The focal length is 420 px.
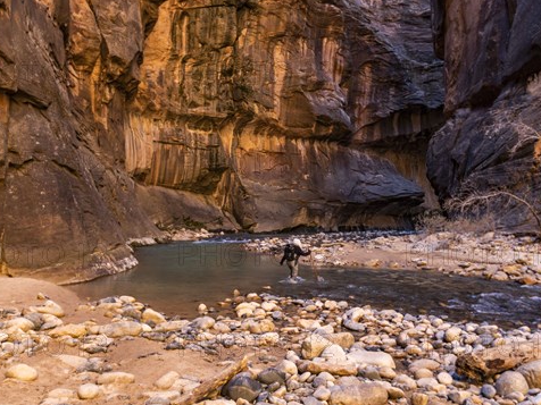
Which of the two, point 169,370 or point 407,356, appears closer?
point 169,370

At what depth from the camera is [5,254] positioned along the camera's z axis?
31.3 ft

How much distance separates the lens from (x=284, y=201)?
37.7 m

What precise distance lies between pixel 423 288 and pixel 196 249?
40.3 feet

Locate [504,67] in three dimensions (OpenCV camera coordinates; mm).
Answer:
(11881, -6877, 20900)

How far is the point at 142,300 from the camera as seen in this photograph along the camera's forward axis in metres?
8.87

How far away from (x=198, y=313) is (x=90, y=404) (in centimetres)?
393

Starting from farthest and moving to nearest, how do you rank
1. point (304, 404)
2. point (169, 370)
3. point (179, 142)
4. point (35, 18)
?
point (179, 142) > point (35, 18) > point (169, 370) > point (304, 404)

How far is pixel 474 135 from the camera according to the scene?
2262 cm

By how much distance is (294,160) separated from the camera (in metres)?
39.9

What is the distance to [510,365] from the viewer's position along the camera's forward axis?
4.54m

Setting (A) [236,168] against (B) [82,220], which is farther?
(A) [236,168]

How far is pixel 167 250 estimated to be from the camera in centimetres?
1902

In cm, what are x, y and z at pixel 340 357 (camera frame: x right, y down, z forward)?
(82, 182, 495)

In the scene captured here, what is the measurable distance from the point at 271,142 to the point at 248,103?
14.9ft

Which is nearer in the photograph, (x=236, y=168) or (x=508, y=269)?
(x=508, y=269)

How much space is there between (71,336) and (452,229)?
16.1 m

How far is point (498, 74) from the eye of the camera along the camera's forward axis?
2186 centimetres

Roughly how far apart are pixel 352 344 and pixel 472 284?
22.0 ft

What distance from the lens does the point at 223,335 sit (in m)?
6.20

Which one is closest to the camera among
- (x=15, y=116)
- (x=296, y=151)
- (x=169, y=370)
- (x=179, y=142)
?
(x=169, y=370)

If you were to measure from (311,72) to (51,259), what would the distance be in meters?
32.9

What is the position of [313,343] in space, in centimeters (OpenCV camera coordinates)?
(52, 172, 518)
